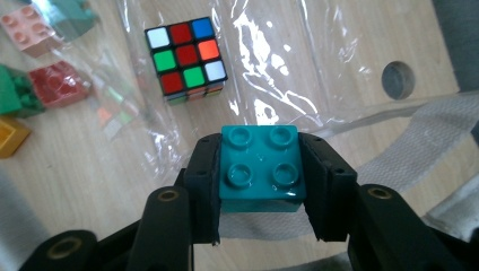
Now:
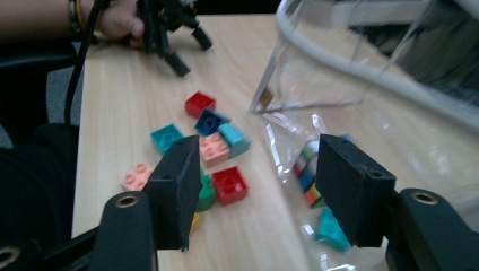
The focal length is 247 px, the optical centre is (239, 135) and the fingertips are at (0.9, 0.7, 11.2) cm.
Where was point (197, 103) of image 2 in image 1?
out of view
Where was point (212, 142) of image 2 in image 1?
[24, 21]
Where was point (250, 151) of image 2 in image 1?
[96, 27]
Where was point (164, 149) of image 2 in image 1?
out of view
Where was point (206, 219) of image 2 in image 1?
[42, 123]
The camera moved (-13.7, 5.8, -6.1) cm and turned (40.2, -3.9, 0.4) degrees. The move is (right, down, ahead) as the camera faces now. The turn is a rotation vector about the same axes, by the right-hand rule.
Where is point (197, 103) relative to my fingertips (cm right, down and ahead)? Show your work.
Same point in image 1: out of view, so can't triangulate
Depth ≈ 33.9 cm
Right of the camera = (x − centre x) × depth ÷ focal length = (197 − 239) × 33.9 ÷ 247 = -5.8 cm
Down from the camera = (y − centre y) × depth ÷ focal length = (103 − 135) × 33.9 ÷ 247 = -4.4 cm
Offset = (right, down, depth) − fingertips = (-5.8, -4.4, 33.9) − (0.9, 0.7, 11.2) = (-6.7, -5.1, 22.7) cm
Between the fingers? no
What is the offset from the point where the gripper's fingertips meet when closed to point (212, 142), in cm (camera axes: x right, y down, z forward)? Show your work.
Same point in image 1: (24, 21)
Lens distortion: small
Without the rotation = (24, 21) rotated by (-40.2, 3.9, -0.4) degrees = (62, 206)
Shift in x = 62 − 212 = -150 px
Pixels from centre = 62 − 239 = -177 px
Depth = (focal length × move right − pixels from centre × move ahead) ÷ shift = (247 × (-13.7) − (-177) × (-6.1)) ÷ (-150) = (-3383.9 − 1079.7) ÷ (-150) = -4463.6 ÷ (-150) = 29.8 cm
Right of the camera ≈ -3.1 cm
Down from the camera ≈ 0.9 cm
Offset = (right, down, depth) − fingertips = (-3.1, 0.9, 29.8) − (0.9, 0.7, 11.2) = (-4.0, 0.2, 18.6) cm
Between the fingers? no
